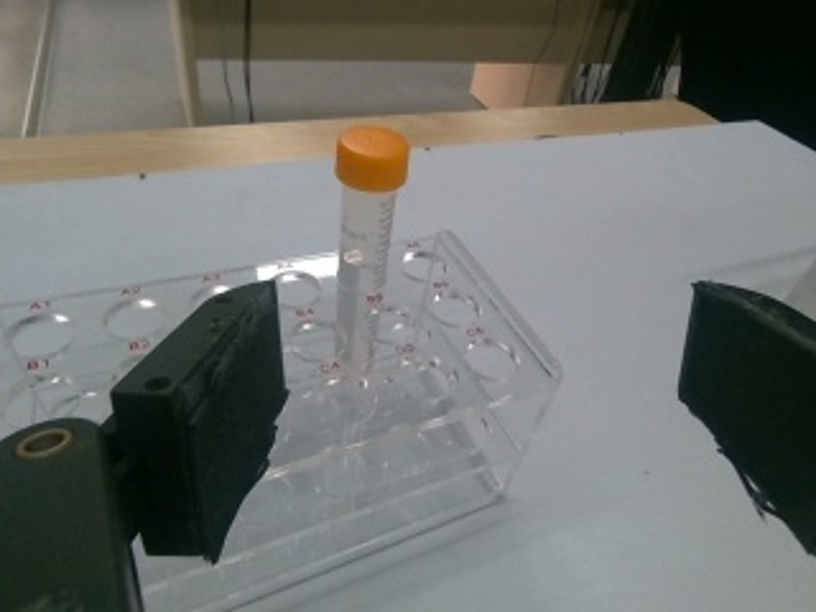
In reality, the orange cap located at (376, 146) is 2.0 centimeters wide.
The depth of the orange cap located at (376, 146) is 15.7 centimeters.
